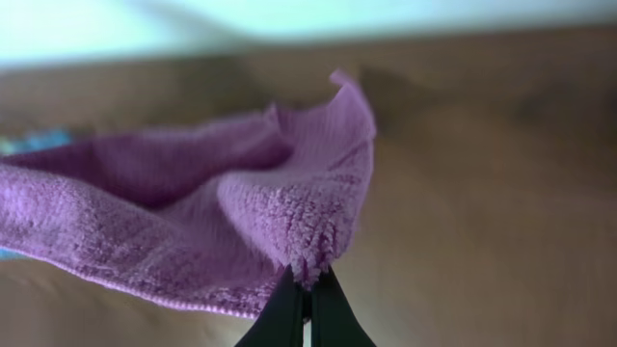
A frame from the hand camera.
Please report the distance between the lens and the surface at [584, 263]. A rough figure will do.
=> 24 centimetres
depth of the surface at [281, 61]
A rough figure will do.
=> 37 centimetres
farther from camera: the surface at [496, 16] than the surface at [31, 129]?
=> No
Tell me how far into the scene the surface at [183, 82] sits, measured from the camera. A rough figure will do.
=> 42 centimetres
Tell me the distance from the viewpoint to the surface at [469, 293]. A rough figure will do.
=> 26 centimetres
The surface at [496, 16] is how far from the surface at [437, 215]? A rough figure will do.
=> 20 centimetres
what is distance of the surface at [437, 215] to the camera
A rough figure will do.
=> 28 centimetres
